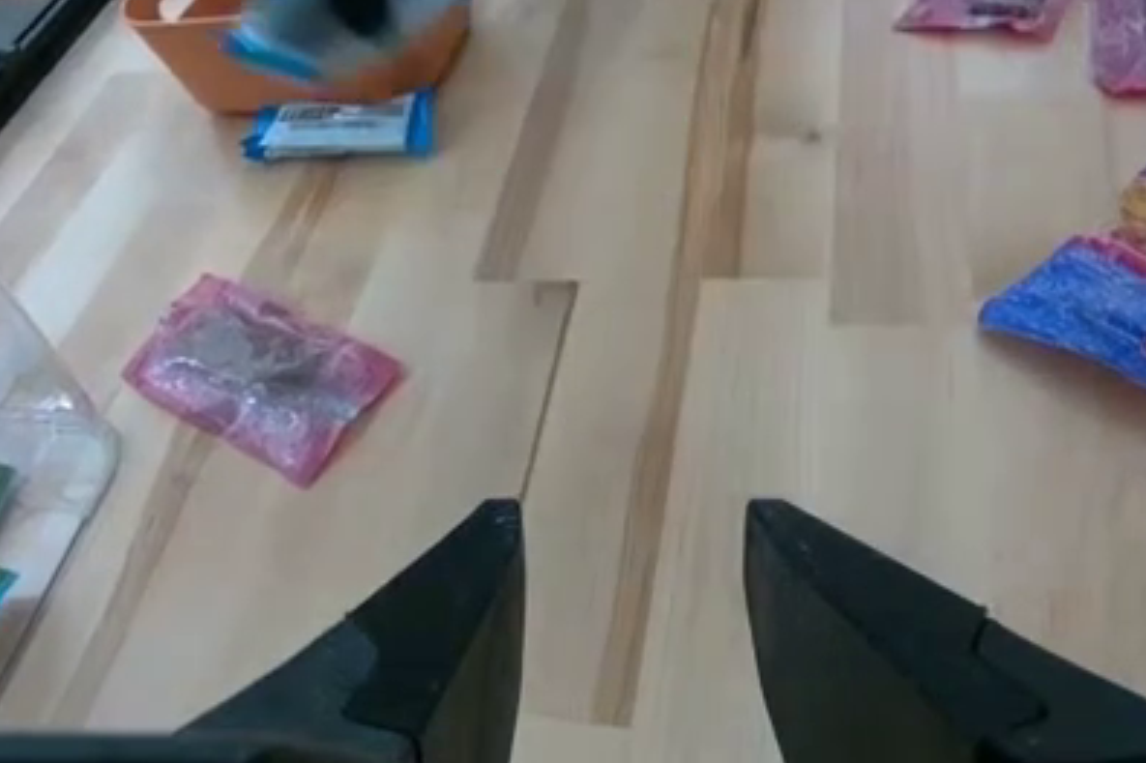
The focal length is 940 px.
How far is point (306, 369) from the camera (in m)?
0.346
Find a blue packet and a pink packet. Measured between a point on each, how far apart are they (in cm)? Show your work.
Blue packet: pixel (300, 132), depth ≈ 42.1 cm
Pink packet: pixel (242, 366), depth ≈ 35.5 cm
Difference across the image ≈ 10.6 cm
Depth difference = 42.1 - 35.5 = 6.6 cm
Total distance = √(difference across the image² + depth difference²) = √(10.6² + 6.6²) = 12.5 cm
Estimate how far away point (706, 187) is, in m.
0.357
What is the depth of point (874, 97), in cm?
36.6
